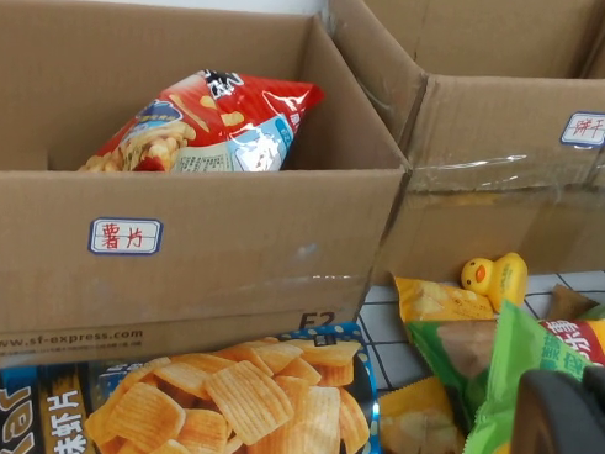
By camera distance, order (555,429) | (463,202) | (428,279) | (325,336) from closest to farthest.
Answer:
(555,429), (325,336), (463,202), (428,279)

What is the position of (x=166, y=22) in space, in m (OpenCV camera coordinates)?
(-0.103, -0.155, 0.565)

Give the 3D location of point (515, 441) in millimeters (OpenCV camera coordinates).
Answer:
(32, 33, 115)

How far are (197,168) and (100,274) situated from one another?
0.088 metres

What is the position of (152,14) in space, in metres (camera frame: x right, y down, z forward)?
(-0.113, -0.159, 0.558)

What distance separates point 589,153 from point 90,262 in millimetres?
352

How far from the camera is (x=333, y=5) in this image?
1.968ft

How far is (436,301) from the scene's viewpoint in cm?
55.1

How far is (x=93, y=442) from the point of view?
38.6 centimetres

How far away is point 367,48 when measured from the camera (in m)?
0.536

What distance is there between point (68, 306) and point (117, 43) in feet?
0.744

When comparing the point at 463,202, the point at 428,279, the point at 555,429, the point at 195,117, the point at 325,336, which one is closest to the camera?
the point at 555,429

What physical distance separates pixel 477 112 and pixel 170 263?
21.9cm

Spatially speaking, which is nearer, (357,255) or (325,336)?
(325,336)

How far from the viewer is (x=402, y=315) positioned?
0.543 meters

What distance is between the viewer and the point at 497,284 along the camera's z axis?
0.575m

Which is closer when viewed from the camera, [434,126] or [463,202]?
[434,126]

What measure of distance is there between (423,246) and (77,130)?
29.1cm

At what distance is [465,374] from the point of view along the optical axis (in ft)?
1.540

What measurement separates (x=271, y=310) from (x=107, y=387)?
4.64 inches

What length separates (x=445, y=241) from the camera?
0.571 m

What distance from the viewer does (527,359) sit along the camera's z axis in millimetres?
387

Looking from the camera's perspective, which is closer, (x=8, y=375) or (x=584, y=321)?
(x=8, y=375)
